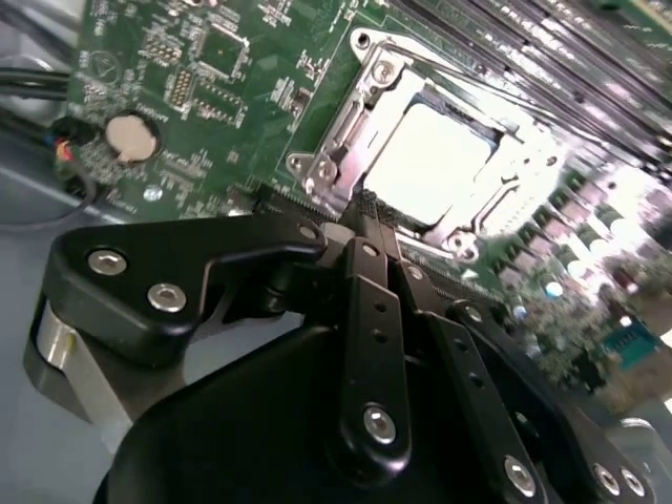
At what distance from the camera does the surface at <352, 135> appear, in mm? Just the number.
169
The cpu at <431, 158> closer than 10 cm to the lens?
No
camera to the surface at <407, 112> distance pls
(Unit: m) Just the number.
0.162
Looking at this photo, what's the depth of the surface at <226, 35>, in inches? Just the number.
6.2
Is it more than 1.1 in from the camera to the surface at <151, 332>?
Yes
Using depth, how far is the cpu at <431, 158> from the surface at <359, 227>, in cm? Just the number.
5.5
